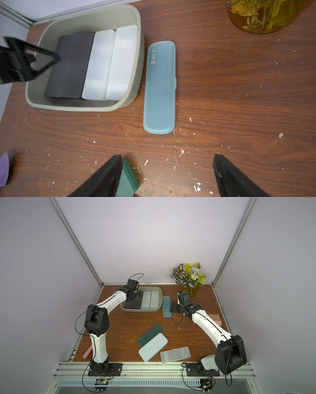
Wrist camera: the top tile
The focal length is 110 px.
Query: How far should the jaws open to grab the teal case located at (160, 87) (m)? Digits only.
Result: 0.076
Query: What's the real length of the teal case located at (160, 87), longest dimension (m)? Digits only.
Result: 0.218
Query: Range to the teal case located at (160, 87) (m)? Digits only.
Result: 0.267
